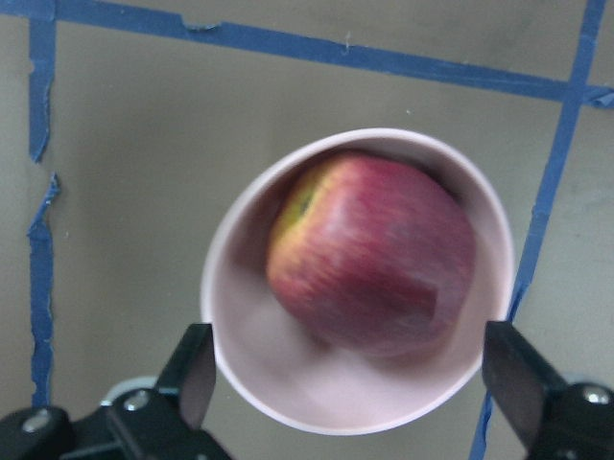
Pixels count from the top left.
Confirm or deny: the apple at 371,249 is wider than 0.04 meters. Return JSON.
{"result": true}
